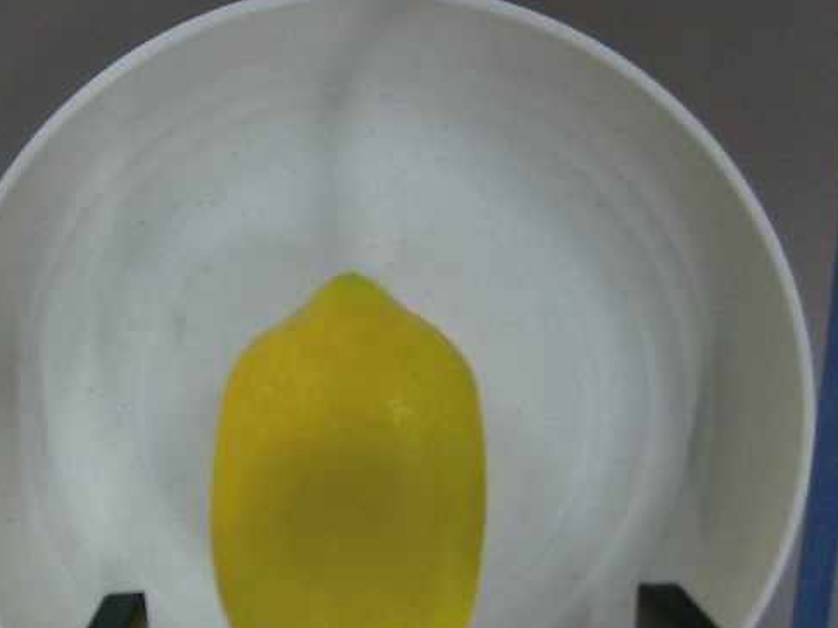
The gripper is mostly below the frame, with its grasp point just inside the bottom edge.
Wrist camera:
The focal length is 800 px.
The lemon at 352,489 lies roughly 3.1 cm from the fingertips.
